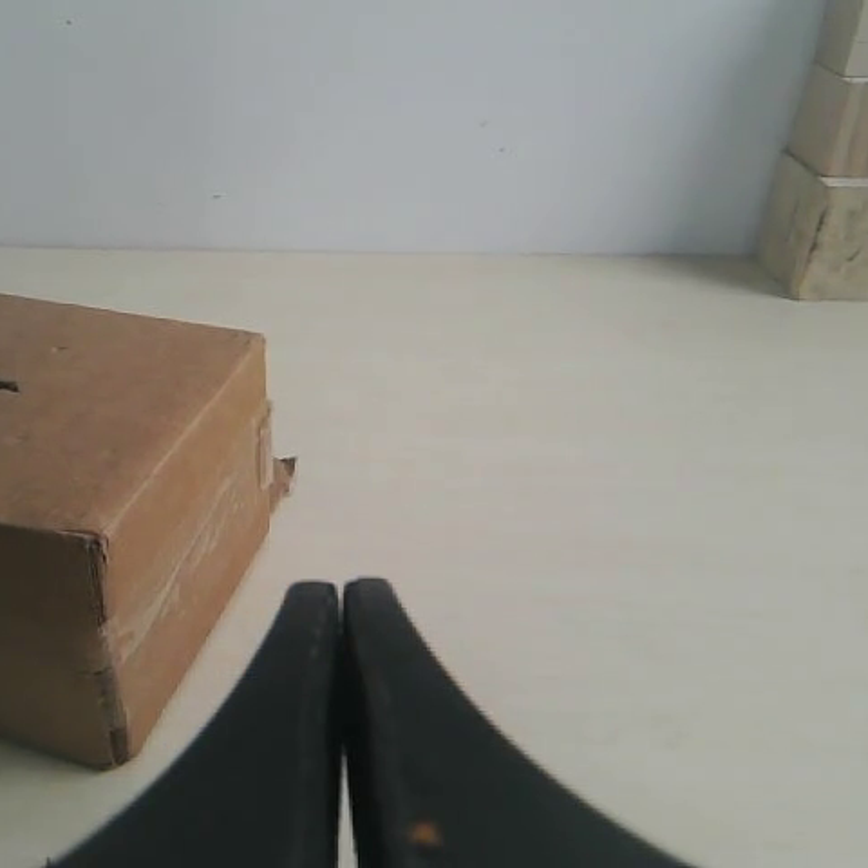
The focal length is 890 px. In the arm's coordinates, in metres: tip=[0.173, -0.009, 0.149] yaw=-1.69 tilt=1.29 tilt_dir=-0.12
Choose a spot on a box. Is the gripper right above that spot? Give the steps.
Box: pixel (4, 498)
Where the gripper would land: below the image
Error right in the image ≈ -0.094 m
Error up in the image ≈ 0.119 m
Image right, in the arm's axes = (cos(yaw), sin(yaw)) = (cos(-1.69), sin(-1.69)) = (-0.119, -0.993)
Image up, in the arm's axes = (-sin(yaw), cos(yaw)) = (0.993, -0.119)
Move = error right × image right + error up × image up = -0.094 × (-0.119, -0.993) + 0.119 × (0.993, -0.119) = (0.129, 0.079) m
Target = tip + move = (0.173, -0.009) + (0.129, 0.079) = (0.302, 0.070) m
Distance to move = √(0.129² + 0.079²) = 0.151 m
Lined up (within 0.02 m)? 0.151 ≥ 0.02, so no
